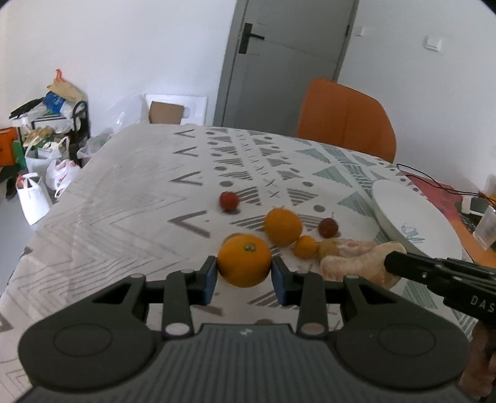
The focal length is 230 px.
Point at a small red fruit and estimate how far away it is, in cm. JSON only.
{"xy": [228, 200], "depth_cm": 25.8}
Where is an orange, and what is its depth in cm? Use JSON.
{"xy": [243, 258], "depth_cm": 13.6}
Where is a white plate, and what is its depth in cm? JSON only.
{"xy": [407, 216], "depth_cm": 33.7}
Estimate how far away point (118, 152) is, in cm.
32.6
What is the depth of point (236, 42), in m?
1.248
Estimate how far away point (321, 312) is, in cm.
6.8
